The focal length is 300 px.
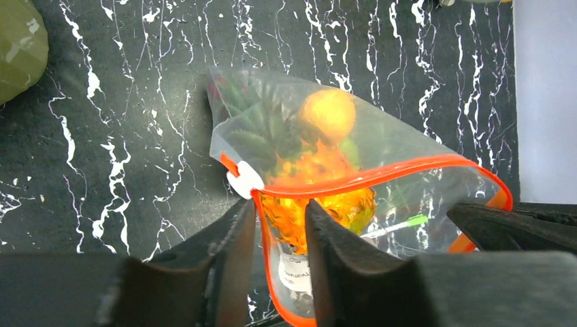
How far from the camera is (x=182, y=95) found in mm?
355

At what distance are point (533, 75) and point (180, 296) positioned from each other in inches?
29.91

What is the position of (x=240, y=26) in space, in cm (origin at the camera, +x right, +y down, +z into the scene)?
(-5.5, -17.8, 37.3)

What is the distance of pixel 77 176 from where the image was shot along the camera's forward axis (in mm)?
322

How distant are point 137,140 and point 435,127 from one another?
18.40 inches

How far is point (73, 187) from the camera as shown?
0.322 meters

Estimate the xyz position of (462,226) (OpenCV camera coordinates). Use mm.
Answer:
(119, 40, 193)

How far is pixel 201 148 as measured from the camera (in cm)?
36.9

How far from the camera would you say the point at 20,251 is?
30.9 cm

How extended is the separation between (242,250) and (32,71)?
296mm

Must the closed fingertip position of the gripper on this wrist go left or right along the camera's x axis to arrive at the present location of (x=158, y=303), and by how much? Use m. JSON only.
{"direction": "left", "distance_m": 0.016}

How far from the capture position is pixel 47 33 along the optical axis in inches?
11.92

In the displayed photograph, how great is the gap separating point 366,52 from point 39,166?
1.457 ft

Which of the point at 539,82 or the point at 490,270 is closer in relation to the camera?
the point at 490,270

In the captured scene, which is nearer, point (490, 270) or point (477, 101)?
point (490, 270)

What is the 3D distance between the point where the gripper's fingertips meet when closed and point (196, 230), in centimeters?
25.8

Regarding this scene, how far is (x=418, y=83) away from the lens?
1.597 feet

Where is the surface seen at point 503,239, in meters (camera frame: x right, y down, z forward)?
(0.131, 0.043, 0.173)

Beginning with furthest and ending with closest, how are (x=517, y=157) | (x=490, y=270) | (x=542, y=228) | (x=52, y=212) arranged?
(x=517, y=157) → (x=52, y=212) → (x=542, y=228) → (x=490, y=270)

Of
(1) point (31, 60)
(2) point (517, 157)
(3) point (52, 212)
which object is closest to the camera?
(1) point (31, 60)

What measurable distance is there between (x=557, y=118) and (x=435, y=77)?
27.7 cm

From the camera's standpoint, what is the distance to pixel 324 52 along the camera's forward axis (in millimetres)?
419

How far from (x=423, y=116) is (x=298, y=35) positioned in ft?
0.835

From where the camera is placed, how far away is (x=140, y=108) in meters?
0.340

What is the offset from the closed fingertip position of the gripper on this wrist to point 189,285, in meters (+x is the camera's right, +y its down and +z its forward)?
(-0.013, 0.000, -0.103)

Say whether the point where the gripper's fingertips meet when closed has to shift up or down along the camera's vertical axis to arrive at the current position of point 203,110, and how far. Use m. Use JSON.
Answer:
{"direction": "up", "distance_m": 0.088}

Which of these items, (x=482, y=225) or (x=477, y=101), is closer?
(x=482, y=225)
